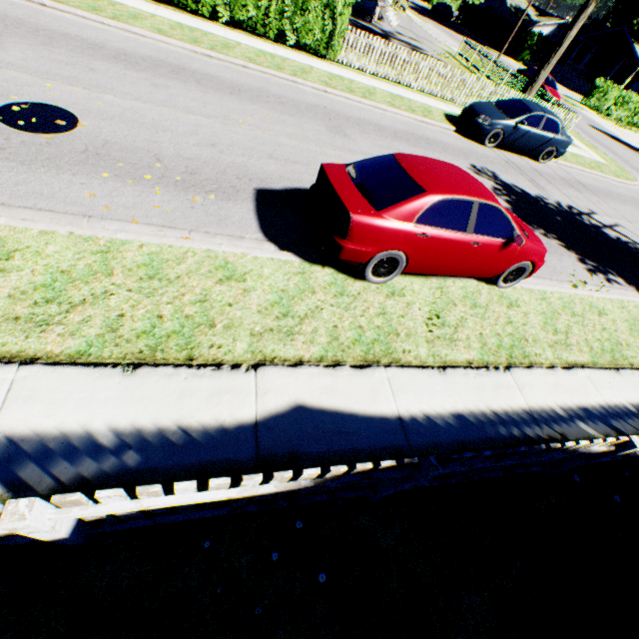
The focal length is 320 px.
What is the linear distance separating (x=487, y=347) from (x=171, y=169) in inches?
252

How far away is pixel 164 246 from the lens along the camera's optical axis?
4.53 meters

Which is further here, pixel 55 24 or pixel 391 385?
pixel 55 24

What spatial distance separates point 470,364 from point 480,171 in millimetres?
8944

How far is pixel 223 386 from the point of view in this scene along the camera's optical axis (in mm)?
3549

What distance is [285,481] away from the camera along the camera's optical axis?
2211 millimetres

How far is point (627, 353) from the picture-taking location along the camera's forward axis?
254 inches

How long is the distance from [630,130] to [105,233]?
4870cm

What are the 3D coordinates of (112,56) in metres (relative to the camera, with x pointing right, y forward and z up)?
(-5.13, 7.91, 6.51)

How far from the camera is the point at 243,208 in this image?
19.0ft

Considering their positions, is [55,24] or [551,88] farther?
[551,88]

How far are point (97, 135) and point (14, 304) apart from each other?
4.04m

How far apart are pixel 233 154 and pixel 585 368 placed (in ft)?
26.3

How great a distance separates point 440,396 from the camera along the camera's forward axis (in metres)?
4.38

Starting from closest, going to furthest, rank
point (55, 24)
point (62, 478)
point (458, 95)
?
1. point (62, 478)
2. point (55, 24)
3. point (458, 95)

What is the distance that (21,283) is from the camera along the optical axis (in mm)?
3574

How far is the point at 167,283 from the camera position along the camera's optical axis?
13.6 feet

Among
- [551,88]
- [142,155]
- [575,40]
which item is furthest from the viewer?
[575,40]

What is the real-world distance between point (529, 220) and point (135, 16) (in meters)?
13.5

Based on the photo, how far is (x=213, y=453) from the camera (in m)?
3.11

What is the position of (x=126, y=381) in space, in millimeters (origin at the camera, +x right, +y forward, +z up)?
(-1982, 3277, -640)

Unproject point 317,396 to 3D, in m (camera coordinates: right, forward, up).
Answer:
(-0.03, 3.82, -0.92)

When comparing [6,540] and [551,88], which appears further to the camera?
[551,88]
